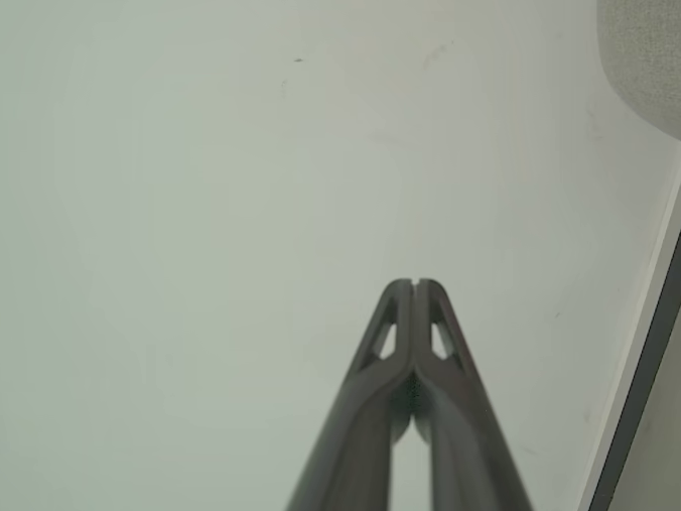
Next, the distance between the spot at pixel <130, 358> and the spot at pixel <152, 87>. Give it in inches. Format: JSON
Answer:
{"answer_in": 16}
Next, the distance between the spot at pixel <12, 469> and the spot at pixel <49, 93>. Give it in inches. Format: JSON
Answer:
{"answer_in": 26}
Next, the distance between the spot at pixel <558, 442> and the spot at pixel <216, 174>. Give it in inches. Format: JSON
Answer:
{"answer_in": 28}
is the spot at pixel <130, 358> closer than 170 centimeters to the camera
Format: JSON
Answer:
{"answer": true}
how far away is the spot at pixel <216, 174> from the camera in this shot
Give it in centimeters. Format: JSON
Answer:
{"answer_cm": 68}
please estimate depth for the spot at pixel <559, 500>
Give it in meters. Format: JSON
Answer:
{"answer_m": 0.85}
